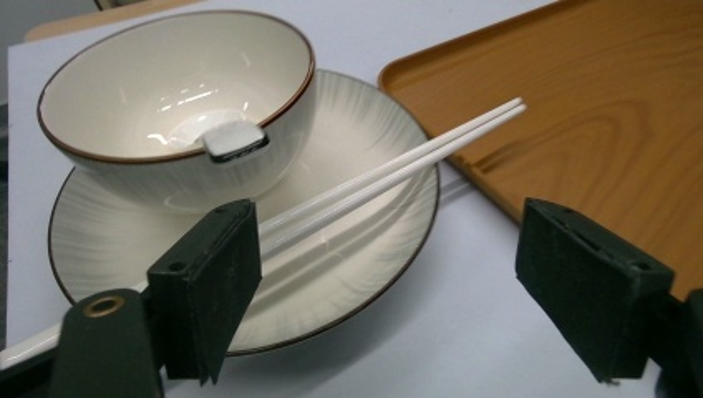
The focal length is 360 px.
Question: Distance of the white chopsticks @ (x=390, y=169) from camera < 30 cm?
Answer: Yep.

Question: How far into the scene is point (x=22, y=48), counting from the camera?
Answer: I'd estimate 31.1 cm.

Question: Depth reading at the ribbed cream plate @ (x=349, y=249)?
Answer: The ribbed cream plate @ (x=349, y=249) sits about 17.2 cm away.

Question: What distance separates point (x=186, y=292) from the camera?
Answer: Maybe 6.2 cm.

